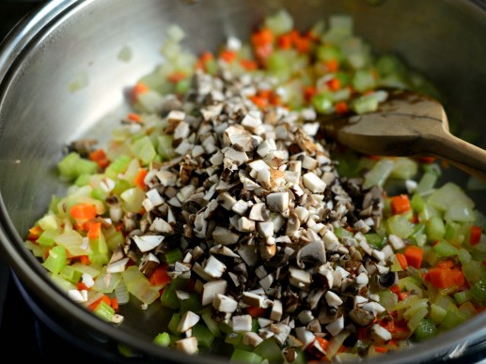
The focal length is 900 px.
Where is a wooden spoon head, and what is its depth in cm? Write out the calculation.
Pixel: (392, 126)
Endpoints: (329, 135), (446, 117)
Span in the image = √((446 − 329)² + (135 − 117)²) = 118 px
Physical span ≈ 6.5 cm
Depth = focal length × physical span ÷ span in the image = 900 × 6.5 ÷ 118 = 49.6 cm
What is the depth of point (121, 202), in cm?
48.5
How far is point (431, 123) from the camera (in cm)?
47.6
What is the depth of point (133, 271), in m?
0.460
